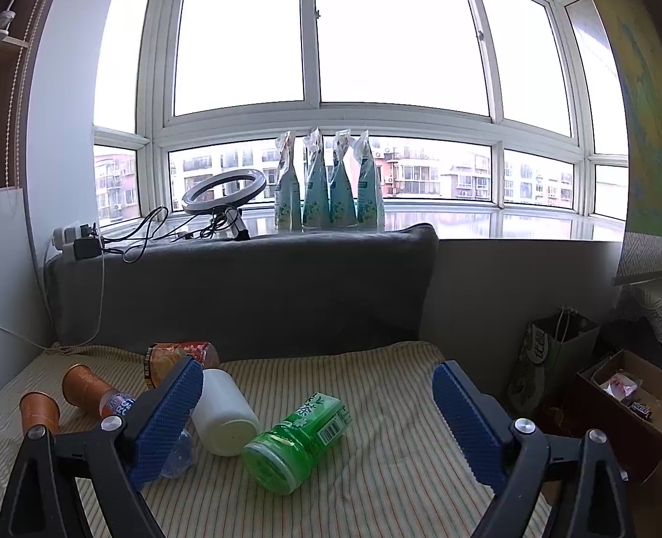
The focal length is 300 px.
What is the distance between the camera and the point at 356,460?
0.904 ft

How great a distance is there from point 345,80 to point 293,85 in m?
0.226

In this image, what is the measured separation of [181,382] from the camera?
88 mm

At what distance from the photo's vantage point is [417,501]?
21.6cm

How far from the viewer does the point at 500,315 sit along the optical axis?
56.6 centimetres

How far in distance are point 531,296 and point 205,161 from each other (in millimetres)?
1283

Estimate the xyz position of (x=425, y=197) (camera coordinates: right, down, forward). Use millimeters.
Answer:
(440, -330, 1315)

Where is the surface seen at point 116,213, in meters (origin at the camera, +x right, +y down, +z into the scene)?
(-0.829, -0.224, 0.935)

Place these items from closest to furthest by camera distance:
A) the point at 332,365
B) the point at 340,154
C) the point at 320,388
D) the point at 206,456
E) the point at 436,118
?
the point at 206,456 < the point at 320,388 < the point at 332,365 < the point at 340,154 < the point at 436,118

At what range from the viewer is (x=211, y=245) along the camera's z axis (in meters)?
0.489

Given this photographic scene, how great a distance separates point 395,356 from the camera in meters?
0.466

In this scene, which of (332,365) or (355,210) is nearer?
(332,365)

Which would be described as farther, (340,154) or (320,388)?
(340,154)

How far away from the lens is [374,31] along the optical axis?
3.492ft

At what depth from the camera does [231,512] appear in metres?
0.206

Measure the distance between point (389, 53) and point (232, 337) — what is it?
52.99 inches

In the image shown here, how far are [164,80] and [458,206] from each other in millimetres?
1443

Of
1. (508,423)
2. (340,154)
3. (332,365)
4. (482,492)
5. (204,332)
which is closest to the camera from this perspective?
(508,423)

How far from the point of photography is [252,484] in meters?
0.245

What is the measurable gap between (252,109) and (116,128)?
57.4 centimetres

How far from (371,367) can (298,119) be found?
41.04 inches

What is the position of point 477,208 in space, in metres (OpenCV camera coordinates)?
(0.674, -0.279, 1.250)

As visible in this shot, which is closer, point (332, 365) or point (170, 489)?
point (170, 489)
